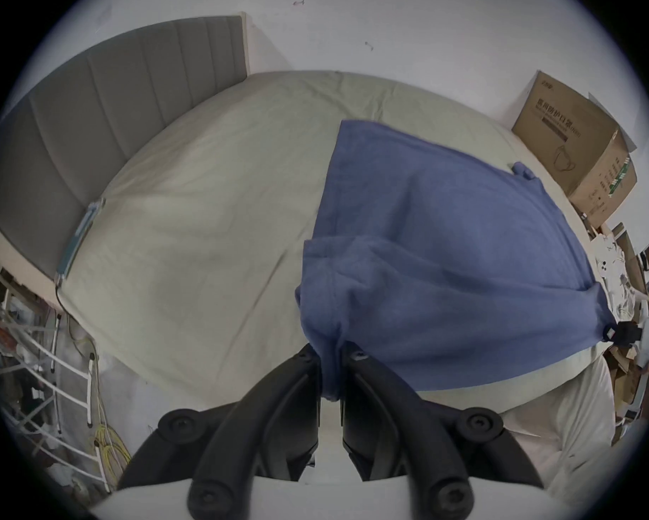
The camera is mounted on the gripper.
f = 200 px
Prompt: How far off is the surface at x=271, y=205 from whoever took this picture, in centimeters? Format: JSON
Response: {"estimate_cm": 20}

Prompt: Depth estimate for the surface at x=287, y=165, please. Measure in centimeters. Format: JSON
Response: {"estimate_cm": 24}

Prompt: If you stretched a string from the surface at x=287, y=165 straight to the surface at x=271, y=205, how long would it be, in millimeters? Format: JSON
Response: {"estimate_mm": 75}

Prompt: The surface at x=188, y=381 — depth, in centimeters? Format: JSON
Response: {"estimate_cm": 12}

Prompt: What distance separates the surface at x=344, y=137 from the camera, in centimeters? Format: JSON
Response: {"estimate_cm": 29}

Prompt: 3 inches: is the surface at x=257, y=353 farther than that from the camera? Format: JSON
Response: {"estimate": true}

